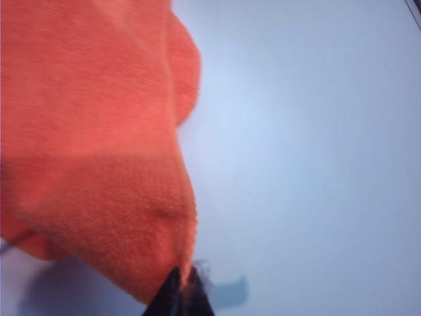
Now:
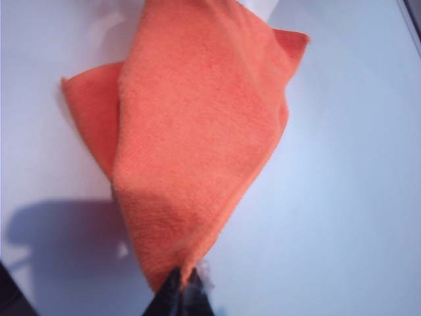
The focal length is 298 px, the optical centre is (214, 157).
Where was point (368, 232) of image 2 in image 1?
[332, 179]
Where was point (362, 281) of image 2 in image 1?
[331, 235]
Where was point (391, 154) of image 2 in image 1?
[350, 80]
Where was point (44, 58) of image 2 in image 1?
out of view
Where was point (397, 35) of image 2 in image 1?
out of view
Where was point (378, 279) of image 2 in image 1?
[351, 227]
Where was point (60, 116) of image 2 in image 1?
out of view
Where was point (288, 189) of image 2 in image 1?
[221, 157]
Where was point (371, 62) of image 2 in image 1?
out of view
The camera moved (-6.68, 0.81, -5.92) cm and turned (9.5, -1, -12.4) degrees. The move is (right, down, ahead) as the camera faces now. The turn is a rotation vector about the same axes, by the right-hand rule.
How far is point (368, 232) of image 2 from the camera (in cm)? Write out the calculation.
Same point in image 1: (332, 179)
Lens distortion: small
Without the rotation = (332, 179) rotated by (-9.5, 1, 12.4) degrees = (329, 257)
Parallax in x = 329 - 368 = -39 px
Pixels from centre = 329 - 214 = 115 px
Depth = (focal length * move right - pixels from centre * move ahead) / parallax = (298 * (-6.68) - 115 * (-5.92)) / (-39) = (-1990.64 - (-680.8)) / (-39) = -1309.84 / (-39) = 33.6 cm
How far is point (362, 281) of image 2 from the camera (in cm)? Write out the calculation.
Same point in image 1: (331, 235)
Lens distortion: small
Without the rotation = (331, 235) rotated by (-9.5, 1, 12.4) degrees = (319, 318)
Parallax in x = 319 - 362 = -43 px
Pixels from centre = 319 - 214 = 105 px
Depth = (focal length * move right - pixels from centre * move ahead) / parallax = (298 * (-6.68) - 105 * (-5.92)) / (-43) = (-1990.64 - (-621.6)) / (-43) = -1369.04 / (-43) = 31.8 cm
